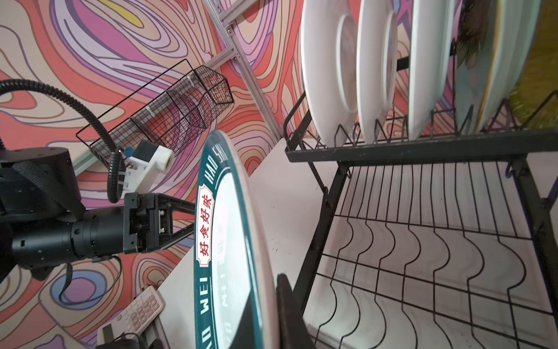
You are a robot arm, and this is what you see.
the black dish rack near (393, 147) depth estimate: 19.6 centimeters
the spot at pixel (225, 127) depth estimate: 75.7 centimeters
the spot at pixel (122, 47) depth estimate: 53.0 centimeters
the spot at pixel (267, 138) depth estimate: 89.8 centimeters
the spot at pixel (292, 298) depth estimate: 7.6 centimeters
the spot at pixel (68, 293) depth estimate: 51.1 centimeters
